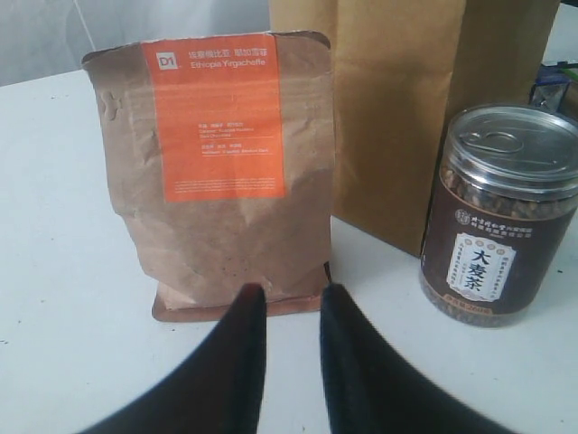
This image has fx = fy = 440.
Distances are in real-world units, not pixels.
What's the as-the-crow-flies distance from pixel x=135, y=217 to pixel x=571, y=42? Around 65.7 cm.
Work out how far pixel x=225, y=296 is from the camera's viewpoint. Around 28.5 cm.
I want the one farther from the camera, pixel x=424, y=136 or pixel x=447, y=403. Pixel x=424, y=136.
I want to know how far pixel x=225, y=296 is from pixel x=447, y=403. Around 22.9 cm.
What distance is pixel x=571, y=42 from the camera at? Around 63.1 cm.
